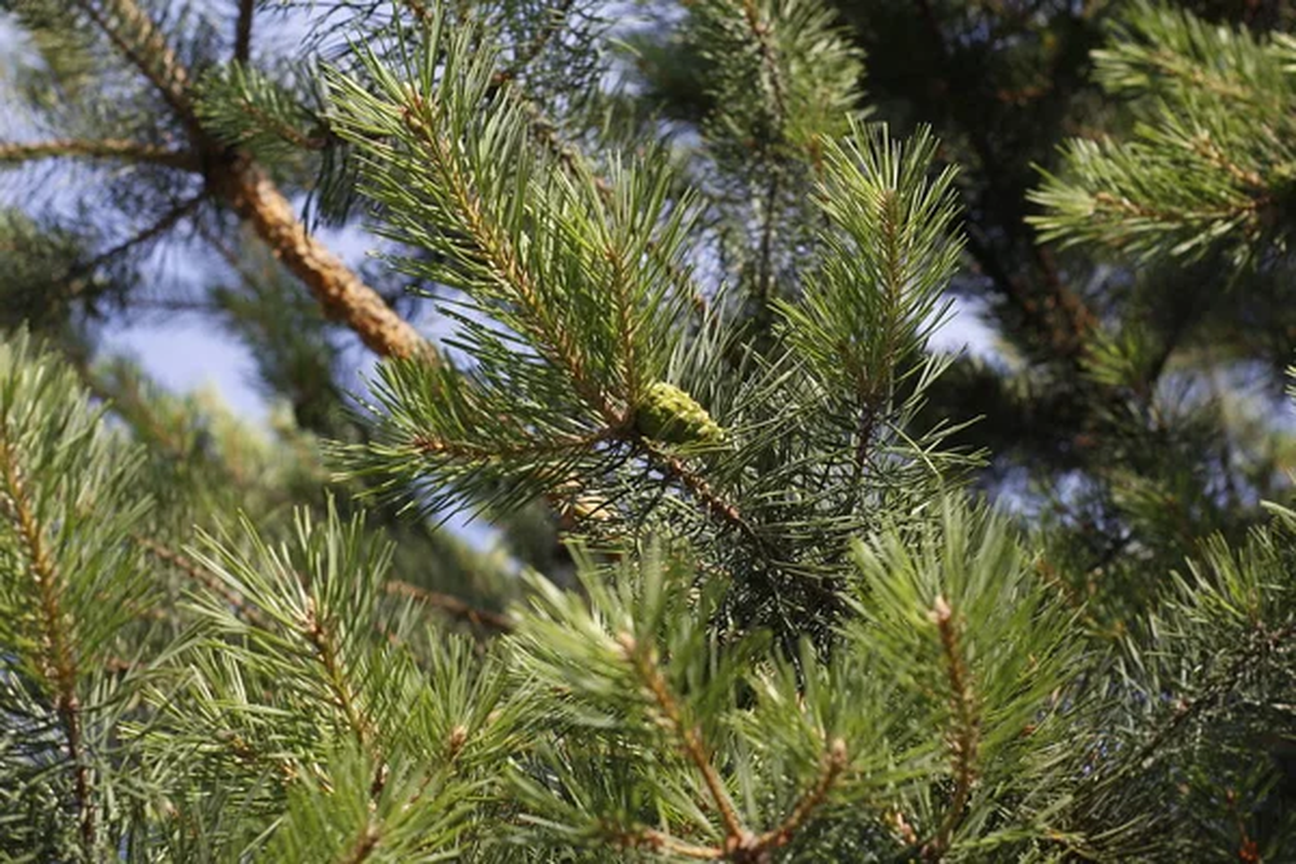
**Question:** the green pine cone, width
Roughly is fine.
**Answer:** From the image, the width of the green pine cone is estimated at 2 centimeters.

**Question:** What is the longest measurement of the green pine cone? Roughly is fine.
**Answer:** The longest side of the green pine cone is approximately 4 centimeters.

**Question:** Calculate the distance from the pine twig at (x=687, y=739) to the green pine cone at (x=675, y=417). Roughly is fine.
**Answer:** The 3D distance between the pine twig at (x=687, y=739) and the green pine cone at (x=675, y=417) comes to 17 centimeters.

